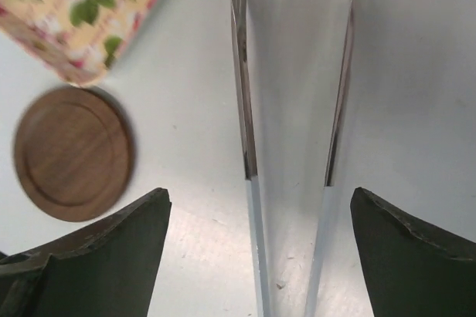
Query: From the floral rectangular tray @ (72,13), is the gripper toward the right or left edge of the image?
Result: Right.
Query: Moving 0.056 m along the pointing direction, do the gripper's fingertips overshoot the floral rectangular tray @ (72,13)?
Result: No.
